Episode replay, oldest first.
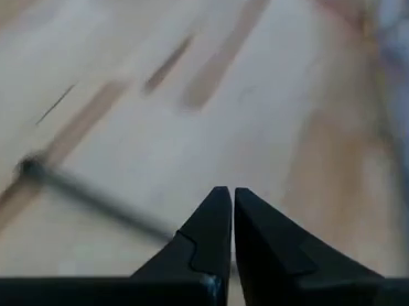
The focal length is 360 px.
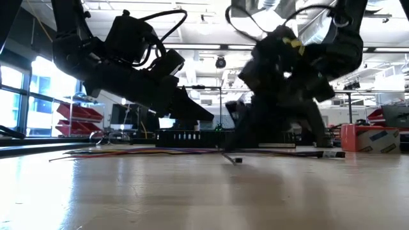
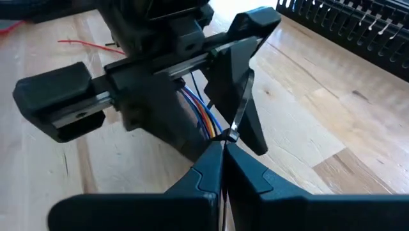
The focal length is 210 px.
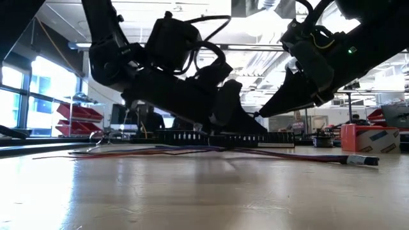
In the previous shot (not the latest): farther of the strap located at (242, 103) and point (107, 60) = point (107, 60)
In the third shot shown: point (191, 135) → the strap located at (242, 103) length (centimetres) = 3.9
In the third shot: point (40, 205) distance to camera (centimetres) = 15.3
